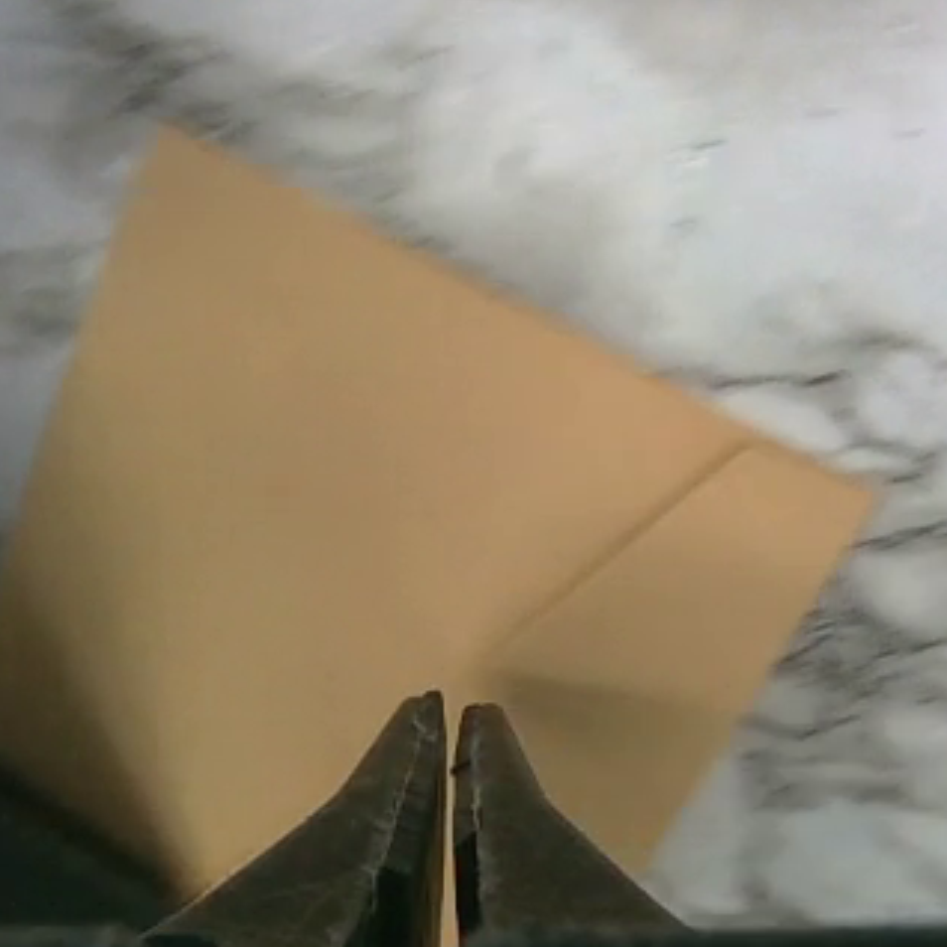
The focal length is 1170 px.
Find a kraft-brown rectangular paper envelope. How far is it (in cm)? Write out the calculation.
Location: (335, 486)
Endpoints: (45, 438), (701, 776)
Span in the image = √((701 - 45)² + (776 - 438)²) = 738 px
Real span ≈ 10.9 cm
Depth = focal length · real span / span in the image = 1170 · 10.9 / 738 = 17.3 cm
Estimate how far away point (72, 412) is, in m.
0.173
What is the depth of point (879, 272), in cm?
14.6
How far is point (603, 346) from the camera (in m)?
0.155
